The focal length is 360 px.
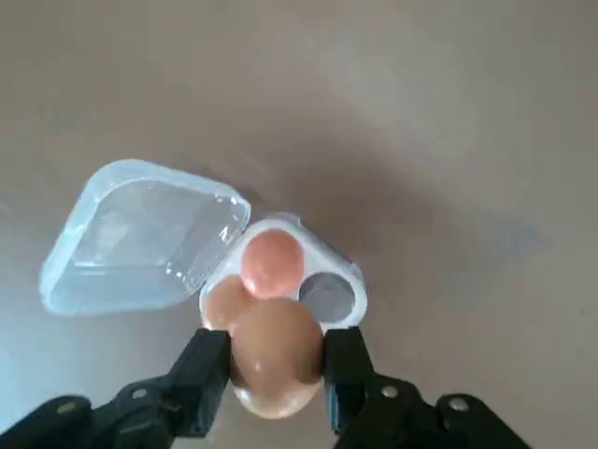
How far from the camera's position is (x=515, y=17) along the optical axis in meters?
0.220

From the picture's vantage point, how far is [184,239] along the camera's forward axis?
0.258m

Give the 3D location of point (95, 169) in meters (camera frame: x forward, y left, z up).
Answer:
(0.295, 0.169, 0.048)

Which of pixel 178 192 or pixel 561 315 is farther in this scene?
pixel 561 315

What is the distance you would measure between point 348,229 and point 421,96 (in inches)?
4.13

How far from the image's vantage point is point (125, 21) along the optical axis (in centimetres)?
25.9

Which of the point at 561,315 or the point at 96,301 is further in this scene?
the point at 561,315

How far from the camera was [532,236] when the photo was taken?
0.253 m

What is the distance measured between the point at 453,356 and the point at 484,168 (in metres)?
0.149

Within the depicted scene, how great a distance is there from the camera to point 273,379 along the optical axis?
0.400 feet

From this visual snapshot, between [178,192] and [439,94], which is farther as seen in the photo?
[439,94]

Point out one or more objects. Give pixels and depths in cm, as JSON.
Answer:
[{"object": "orange-brown egg", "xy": [273, 340], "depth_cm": 12.5}]

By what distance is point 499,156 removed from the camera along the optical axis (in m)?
0.243

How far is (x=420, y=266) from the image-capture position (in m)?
0.272

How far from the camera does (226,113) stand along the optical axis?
265 mm

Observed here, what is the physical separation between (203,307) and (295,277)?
7.2cm

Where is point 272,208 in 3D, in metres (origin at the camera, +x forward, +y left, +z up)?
(0.279, 0.023, 0.016)

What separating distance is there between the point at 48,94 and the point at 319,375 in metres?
0.303
